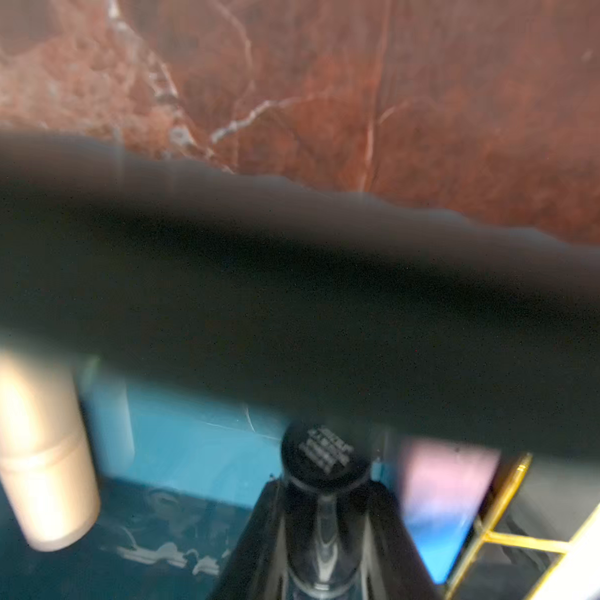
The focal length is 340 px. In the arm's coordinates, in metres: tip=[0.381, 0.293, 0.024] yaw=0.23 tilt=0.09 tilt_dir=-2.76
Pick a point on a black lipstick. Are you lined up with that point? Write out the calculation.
Black lipstick: at (323, 451)
Going straight down, the gripper lands at: (325, 492)
Offset right in the picture ≈ 0.001 m
Offset up in the picture ≈ 0.025 m
Picture right, in the arm's axes = (cos(yaw), sin(yaw)) = (cos(0.23), sin(0.23)) = (0.974, 0.228)
Picture up, in the arm's axes = (-sin(yaw), cos(yaw)) = (-0.228, 0.974)
Move = offset right × picture right + offset up × picture up = 0.001 × (0.974, 0.228) + 0.025 × (-0.228, 0.974) = (-0.005, 0.025) m
New position = tip + move = (0.381, 0.293) + (-0.005, 0.025) = (0.376, 0.318) m
Distance to move = √((-0.005)² + 0.025²) = 0.025 m
Lined up (within 0.02 m)? 0.025 ≥ 0.02, so no
